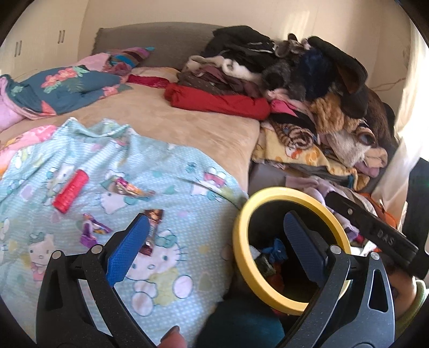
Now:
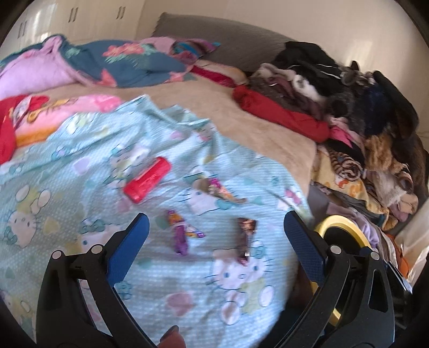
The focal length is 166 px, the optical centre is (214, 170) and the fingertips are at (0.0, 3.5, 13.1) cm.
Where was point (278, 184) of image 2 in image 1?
[195, 169]
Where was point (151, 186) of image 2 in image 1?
[72, 197]
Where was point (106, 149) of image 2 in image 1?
[42, 174]
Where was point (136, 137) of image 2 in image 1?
[64, 157]
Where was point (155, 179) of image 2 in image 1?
[75, 190]
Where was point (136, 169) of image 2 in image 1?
[63, 186]
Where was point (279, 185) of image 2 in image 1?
[196, 171]
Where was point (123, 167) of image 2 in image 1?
[52, 186]
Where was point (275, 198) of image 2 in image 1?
[189, 184]
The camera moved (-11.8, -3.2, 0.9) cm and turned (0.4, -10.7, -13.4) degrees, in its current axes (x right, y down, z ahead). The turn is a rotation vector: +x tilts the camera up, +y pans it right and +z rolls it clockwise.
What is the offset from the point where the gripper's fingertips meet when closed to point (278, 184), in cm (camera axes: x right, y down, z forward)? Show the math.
Match in image 1: (195, 169)
Lens distortion: too large to triangulate
Estimated depth ≈ 35.3 cm
Right of the camera ≈ 14.6 cm
Down from the camera ≈ 3.1 cm
Offset = (right, down, depth) − fingertips = (14.6, 3.1, 35.3) − (0.0, 3.5, 13.1) = (14.6, -0.4, 22.2) cm
Would the fingertips close on that exact spot? no
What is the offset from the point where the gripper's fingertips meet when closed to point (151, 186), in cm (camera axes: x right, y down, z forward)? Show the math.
Match in image 1: (72, 197)
Lens distortion: too large to triangulate
Estimated depth ≈ 24.8 cm
Right of the camera ≈ -10.0 cm
Down from the camera ≈ 2.6 cm
Offset = (right, down, depth) − fingertips = (-10.0, 2.6, 24.8) − (0.0, 3.5, 13.1) = (-10.0, -0.9, 11.7) cm
Would the fingertips close on that exact spot? no
